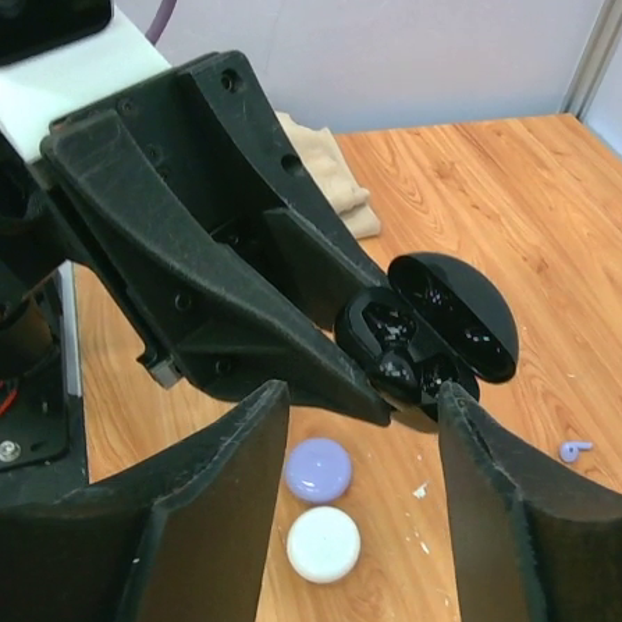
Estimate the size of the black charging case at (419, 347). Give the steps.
Physical span ~ 4.4 cm
Edges: (374, 387), (493, 284)
Span in pixels = sqrt((493 - 374)**2 + (387 - 284)**2) = 157 px
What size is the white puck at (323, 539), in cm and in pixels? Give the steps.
Physical span ~ 4.9 cm
Edges: (323, 507), (323, 583)
Span in pixels = 583 - 507 = 76 px
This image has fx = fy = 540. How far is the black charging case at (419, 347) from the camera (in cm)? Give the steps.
Depth = focal length * physical span / span in pixels = 540 * 4.4 / 157 = 15.1 cm
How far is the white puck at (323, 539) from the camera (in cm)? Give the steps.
Depth = focal length * physical span / span in pixels = 540 * 4.9 / 76 = 34.8 cm
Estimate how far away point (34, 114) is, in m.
0.160
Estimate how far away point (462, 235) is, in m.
0.615
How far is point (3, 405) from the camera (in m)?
0.394
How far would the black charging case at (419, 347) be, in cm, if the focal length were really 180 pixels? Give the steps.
Depth = focal length * physical span / span in pixels = 180 * 4.4 / 157 = 5.0 cm
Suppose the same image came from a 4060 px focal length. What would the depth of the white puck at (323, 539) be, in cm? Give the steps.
Depth = focal length * physical span / span in pixels = 4060 * 4.9 / 76 = 261.8 cm
